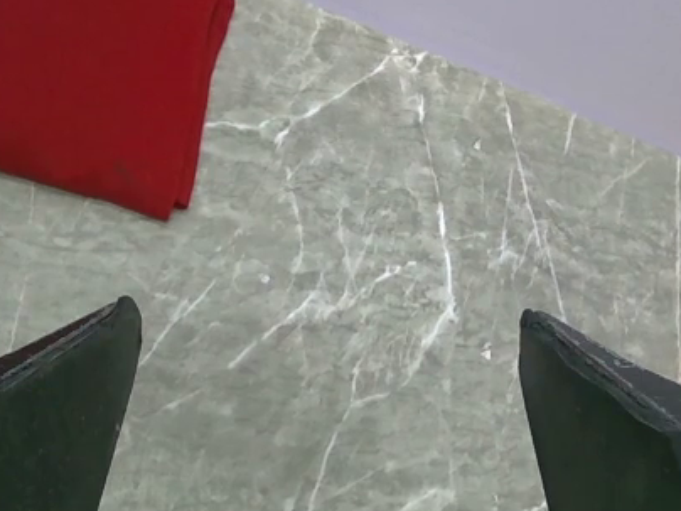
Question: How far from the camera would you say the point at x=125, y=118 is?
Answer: around 42.3 centimetres

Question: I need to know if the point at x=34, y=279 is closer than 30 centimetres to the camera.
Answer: nope

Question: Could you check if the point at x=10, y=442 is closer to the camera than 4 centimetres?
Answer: nope

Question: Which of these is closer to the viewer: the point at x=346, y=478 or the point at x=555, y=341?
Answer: the point at x=555, y=341

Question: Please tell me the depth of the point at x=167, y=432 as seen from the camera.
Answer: around 37.4 centimetres

